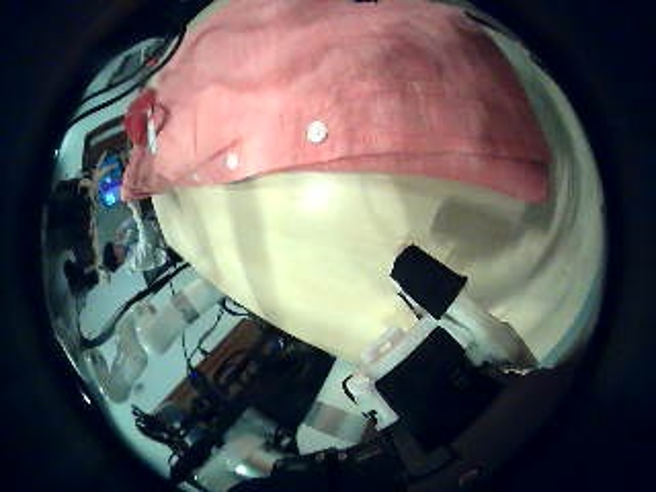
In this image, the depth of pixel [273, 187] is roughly 0.12 m.
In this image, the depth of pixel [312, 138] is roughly 0.07 m.
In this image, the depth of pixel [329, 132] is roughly 0.07 m.
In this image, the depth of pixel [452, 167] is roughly 0.05 m.
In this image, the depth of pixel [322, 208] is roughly 0.11 m.
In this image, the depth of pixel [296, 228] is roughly 0.13 m.
